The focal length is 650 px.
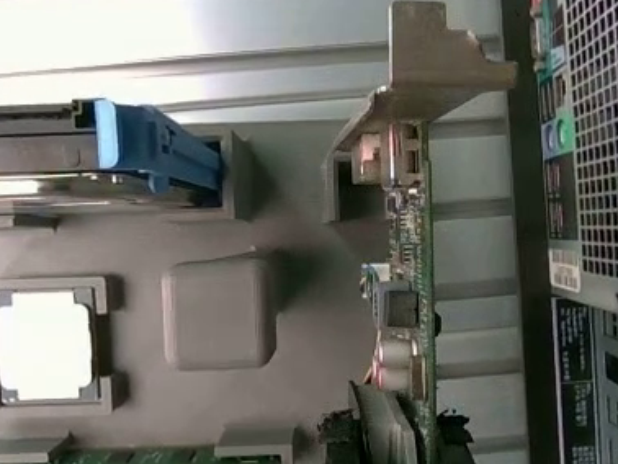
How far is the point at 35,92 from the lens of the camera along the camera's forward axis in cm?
32.7

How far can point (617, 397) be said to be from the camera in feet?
0.895

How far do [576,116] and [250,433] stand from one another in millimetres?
205

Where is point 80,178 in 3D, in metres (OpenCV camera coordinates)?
(-0.058, -0.013, 0.169)

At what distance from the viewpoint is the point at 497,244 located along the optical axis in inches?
12.30

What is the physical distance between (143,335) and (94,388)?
0.106 feet

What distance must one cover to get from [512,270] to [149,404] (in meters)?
0.190

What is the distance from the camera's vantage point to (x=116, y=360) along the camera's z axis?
12.51 inches

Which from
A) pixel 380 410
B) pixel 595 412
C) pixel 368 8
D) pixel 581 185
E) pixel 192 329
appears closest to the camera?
pixel 380 410

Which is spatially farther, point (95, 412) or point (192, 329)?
point (95, 412)

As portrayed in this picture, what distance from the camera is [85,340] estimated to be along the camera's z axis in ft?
0.994

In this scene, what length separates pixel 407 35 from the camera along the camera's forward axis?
0.371ft

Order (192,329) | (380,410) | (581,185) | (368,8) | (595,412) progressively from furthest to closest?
1. (368,8)
2. (595,412)
3. (581,185)
4. (192,329)
5. (380,410)

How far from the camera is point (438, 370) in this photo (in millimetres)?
314

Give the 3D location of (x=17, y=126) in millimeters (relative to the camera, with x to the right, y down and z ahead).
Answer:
(-73, -26, 167)

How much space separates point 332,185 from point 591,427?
168 mm

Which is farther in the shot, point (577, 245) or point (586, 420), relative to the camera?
point (586, 420)

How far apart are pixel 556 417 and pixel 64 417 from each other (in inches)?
9.33

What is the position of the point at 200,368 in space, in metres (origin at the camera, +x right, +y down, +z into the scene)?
(-0.029, 0.037, 0.177)

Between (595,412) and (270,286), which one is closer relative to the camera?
(270,286)

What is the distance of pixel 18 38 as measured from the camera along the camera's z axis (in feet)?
1.076

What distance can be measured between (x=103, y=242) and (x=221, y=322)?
164mm

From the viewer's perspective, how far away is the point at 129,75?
1.062 ft
